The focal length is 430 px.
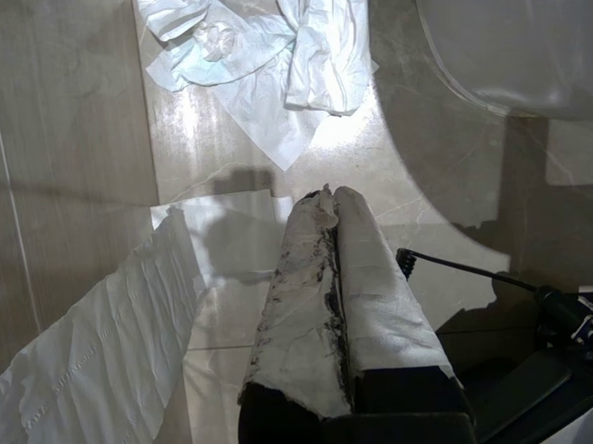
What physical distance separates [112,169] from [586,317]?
495 millimetres

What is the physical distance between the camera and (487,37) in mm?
433

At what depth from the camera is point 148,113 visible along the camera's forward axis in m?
0.545

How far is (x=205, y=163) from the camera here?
55.3 cm

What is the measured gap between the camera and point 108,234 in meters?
0.420

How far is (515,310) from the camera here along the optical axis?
0.564 meters

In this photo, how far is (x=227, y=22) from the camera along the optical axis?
1.677 feet

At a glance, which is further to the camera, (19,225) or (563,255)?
(563,255)

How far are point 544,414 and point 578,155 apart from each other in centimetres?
32.4

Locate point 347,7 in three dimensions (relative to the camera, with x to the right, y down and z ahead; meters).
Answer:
(0.058, -0.244, 0.488)

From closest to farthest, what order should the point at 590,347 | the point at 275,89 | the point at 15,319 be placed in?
the point at 15,319
the point at 590,347
the point at 275,89

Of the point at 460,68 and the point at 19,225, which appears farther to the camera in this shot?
the point at 460,68

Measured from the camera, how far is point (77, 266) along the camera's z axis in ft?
1.183

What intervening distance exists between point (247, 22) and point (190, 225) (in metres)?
0.261

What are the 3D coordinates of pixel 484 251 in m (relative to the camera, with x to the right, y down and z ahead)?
(0.239, 0.038, 0.547)

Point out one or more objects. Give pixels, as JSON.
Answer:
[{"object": "paper strip", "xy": [83, 367]}]

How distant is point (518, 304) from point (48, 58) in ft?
1.936

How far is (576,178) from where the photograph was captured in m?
0.530
